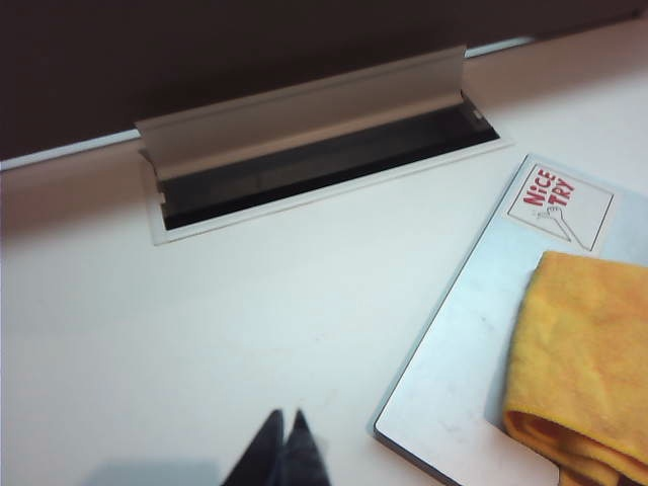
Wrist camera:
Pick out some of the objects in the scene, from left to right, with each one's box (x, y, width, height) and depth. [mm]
1. silver laptop: [375, 155, 273, 331], 330 mm
2. yellow cloth: [503, 252, 145, 234], 294 mm

